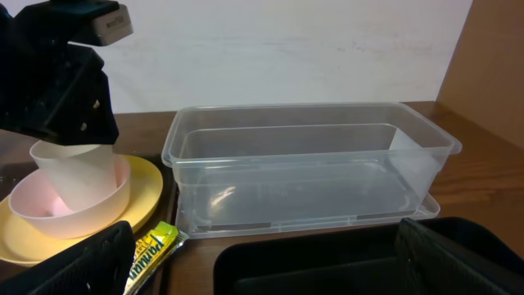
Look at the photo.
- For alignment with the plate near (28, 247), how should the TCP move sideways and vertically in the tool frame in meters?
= left by 0.24, then down by 0.14
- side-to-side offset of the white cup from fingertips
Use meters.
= left by 0.19
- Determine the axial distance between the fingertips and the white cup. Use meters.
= 0.17
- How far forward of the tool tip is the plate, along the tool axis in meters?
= 0.13
